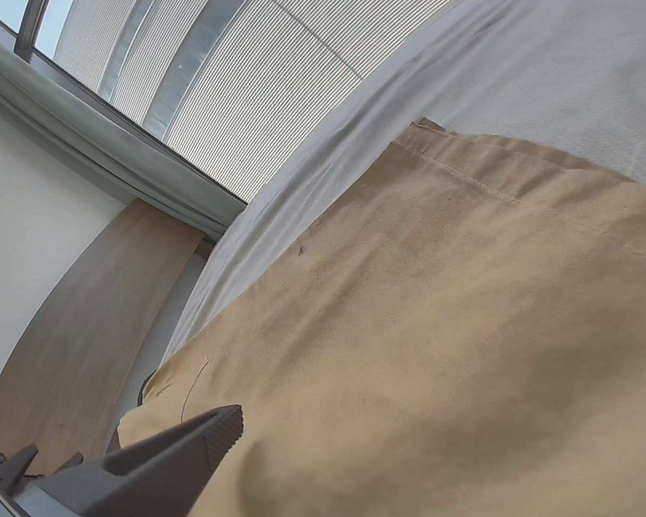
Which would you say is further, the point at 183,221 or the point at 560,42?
the point at 183,221

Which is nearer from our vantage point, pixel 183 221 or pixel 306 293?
pixel 306 293

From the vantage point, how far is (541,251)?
6.9cm

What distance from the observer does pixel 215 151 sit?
1.297m

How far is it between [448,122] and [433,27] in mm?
554

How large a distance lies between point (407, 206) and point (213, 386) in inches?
7.07

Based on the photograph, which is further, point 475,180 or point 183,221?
point 183,221

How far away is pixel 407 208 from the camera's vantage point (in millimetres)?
148

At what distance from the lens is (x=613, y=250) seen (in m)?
0.049

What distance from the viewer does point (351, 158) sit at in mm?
304

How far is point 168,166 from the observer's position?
1.135 meters

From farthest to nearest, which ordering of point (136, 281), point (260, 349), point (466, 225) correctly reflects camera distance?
point (136, 281) → point (260, 349) → point (466, 225)

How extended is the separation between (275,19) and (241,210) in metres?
0.850

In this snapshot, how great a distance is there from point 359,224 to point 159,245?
49.52 inches

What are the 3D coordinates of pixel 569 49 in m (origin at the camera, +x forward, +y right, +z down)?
(0.103, 0.144, -0.133)

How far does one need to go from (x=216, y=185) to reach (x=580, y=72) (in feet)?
4.337

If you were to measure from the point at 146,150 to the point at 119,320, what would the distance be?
0.703m

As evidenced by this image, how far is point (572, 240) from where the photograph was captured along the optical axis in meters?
0.061

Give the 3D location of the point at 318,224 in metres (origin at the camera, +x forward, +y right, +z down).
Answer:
(0.232, -0.004, -0.029)

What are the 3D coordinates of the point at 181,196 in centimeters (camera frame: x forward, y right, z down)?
(120.2, -64.5, -28.0)

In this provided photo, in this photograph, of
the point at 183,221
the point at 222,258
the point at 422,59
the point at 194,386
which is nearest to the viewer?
the point at 194,386

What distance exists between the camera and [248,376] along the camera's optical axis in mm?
160

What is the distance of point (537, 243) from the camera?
0.071 meters
